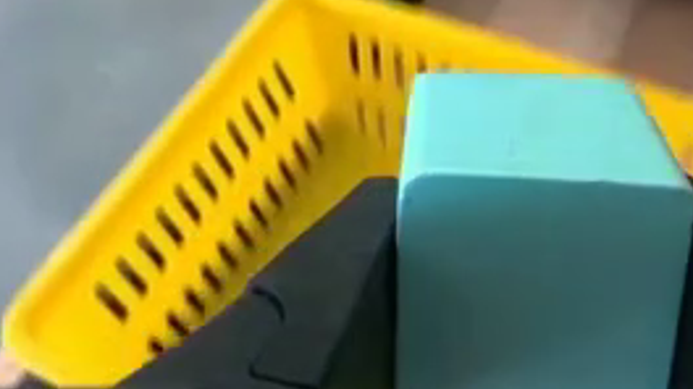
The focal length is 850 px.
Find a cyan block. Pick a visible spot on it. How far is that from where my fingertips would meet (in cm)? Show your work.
Where the fingertips would meet: pixel (520, 219), depth ≈ 11.0 cm
Cyan block: pixel (544, 224), depth ≈ 8.4 cm
Ahead = object depth - fingertip depth = 8.4 - 11.0 = -2.6 cm
Right of the fingertips ≈ 0.0 cm
Down from the fingertips ≈ -0.4 cm
Straight-line distance = sqrt(ahead^2 + right^2 + down^2) = sqrt((-2.6)^2 + 0.0^2 + (-0.4)^2) = 2.6 cm
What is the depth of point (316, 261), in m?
0.079
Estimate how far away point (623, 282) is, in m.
0.086
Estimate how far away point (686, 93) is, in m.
0.264
